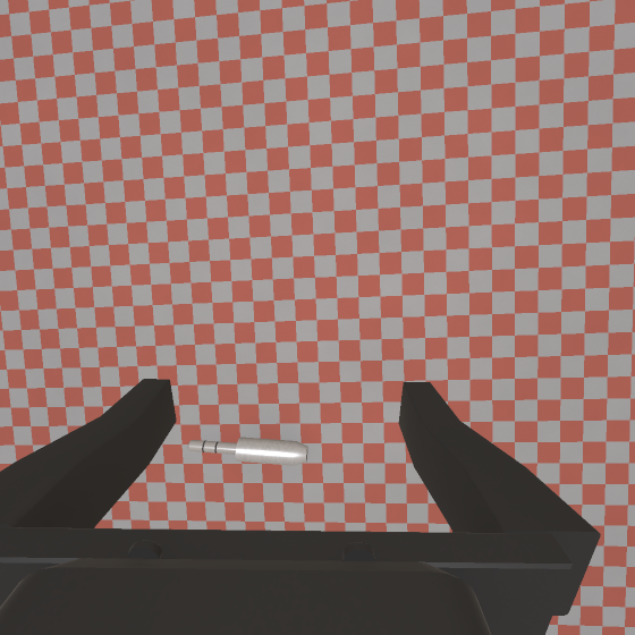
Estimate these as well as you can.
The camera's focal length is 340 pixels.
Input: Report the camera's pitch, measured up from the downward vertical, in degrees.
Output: 6
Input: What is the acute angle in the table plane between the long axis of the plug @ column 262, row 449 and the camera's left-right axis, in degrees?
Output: 2
